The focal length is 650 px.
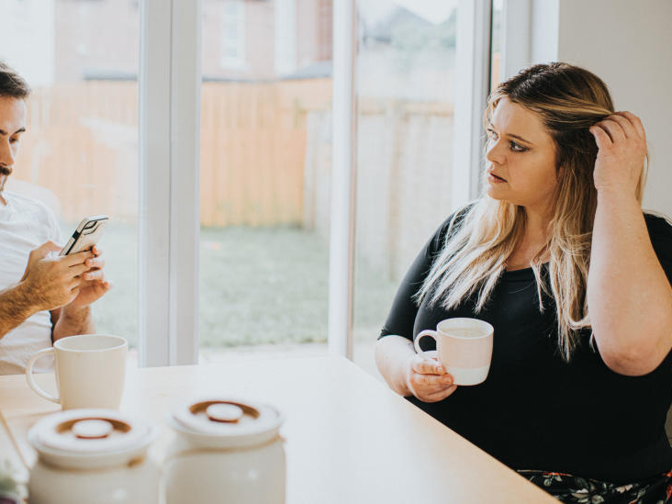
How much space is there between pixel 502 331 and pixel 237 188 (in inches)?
90.0

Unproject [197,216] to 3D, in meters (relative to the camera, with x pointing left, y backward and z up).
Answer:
(0.41, -1.91, 0.11)

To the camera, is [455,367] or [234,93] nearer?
[455,367]

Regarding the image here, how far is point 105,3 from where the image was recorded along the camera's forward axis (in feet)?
6.08

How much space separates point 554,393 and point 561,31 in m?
1.18

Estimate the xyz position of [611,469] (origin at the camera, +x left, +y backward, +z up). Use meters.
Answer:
(-0.50, -1.21, -0.40)

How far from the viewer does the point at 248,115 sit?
319cm

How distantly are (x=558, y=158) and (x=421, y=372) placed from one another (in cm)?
59

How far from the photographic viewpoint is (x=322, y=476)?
0.84m

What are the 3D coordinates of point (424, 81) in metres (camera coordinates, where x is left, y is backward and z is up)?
(-0.31, -2.27, 0.59)

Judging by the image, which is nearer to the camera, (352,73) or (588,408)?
(588,408)

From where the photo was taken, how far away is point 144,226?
73.9 inches

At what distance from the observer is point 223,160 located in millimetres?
3306

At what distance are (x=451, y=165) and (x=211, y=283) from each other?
2450 mm

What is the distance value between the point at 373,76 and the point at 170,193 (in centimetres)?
80

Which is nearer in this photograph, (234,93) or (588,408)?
(588,408)

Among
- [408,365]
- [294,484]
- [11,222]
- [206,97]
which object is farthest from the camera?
[206,97]

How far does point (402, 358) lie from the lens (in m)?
1.36

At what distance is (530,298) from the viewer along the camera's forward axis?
4.38 feet

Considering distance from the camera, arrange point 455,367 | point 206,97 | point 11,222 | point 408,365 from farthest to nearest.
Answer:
1. point 206,97
2. point 11,222
3. point 408,365
4. point 455,367

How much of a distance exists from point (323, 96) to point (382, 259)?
1.17 metres

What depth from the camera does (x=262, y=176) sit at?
3.46 metres

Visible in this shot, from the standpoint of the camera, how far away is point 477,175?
2201mm
